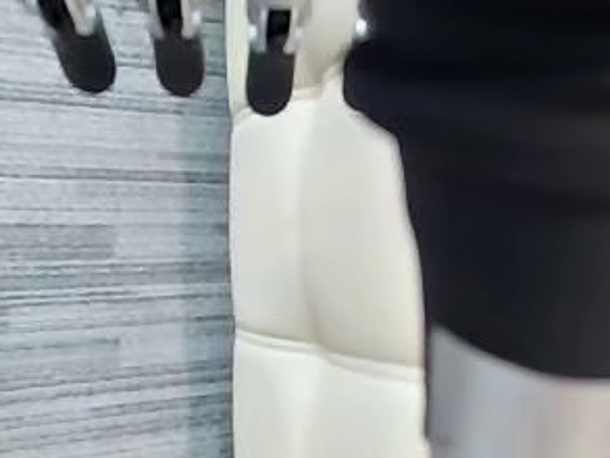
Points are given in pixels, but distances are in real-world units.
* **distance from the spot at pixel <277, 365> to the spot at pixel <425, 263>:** 17 inches.
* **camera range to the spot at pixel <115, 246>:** 24 inches.
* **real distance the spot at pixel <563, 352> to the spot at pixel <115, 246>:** 23 inches.
